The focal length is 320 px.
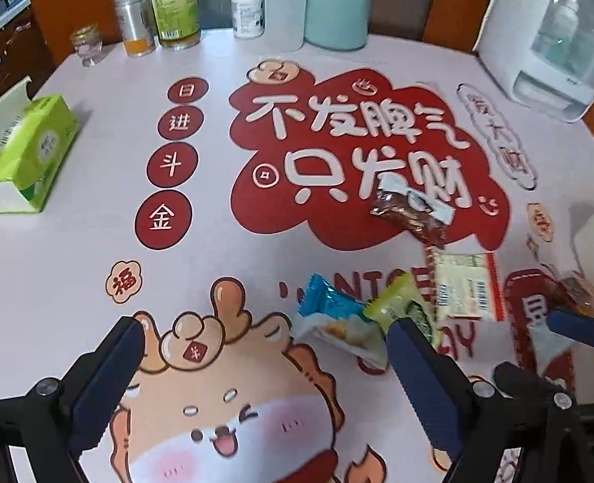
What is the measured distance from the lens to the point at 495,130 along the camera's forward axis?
38.7 centimetres

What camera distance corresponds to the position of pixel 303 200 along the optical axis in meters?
0.292

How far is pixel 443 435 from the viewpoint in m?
0.069

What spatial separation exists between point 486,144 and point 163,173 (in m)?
0.405

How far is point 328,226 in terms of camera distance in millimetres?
282

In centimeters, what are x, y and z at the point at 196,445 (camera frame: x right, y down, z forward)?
(-6.7, 14.6, 18.6)

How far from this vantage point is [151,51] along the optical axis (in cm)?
41.3

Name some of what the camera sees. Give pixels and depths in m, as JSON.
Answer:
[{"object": "round table", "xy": [20, 277], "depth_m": 0.224}, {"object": "green tissue box", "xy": [25, 152], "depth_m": 0.222}, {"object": "teal canister", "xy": [337, 12], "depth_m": 0.377}, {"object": "blue packet", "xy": [324, 298], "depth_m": 0.227}, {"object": "brown packet", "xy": [412, 212], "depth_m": 0.279}]

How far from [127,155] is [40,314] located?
0.624 ft

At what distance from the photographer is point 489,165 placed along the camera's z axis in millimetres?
348

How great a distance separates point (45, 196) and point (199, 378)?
0.854ft

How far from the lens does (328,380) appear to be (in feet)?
0.719

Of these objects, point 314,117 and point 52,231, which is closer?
point 52,231

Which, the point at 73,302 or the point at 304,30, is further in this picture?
the point at 304,30

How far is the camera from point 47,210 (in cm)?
26.1

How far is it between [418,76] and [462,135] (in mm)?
133

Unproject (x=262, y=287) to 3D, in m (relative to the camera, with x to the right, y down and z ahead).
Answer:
(-0.027, 0.036, 0.249)

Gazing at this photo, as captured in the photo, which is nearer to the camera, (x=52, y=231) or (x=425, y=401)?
(x=425, y=401)
